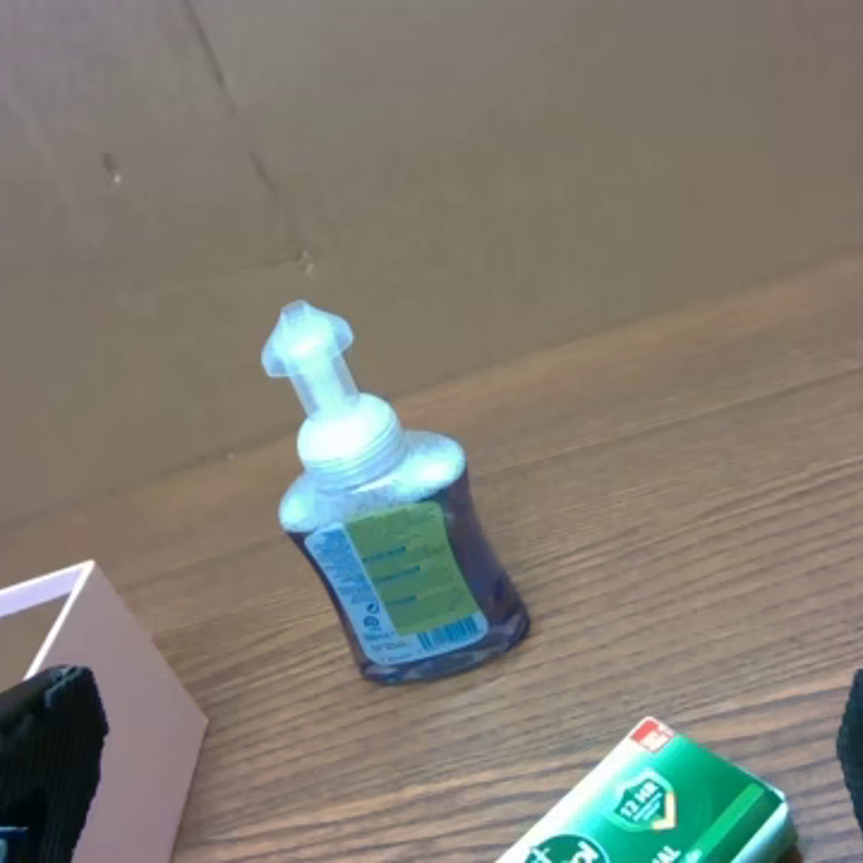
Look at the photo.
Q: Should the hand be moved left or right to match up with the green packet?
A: right
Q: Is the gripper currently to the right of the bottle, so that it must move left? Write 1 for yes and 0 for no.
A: 1
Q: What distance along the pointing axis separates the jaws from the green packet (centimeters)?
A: 9.3
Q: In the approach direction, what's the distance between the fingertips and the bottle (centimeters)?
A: 19.5
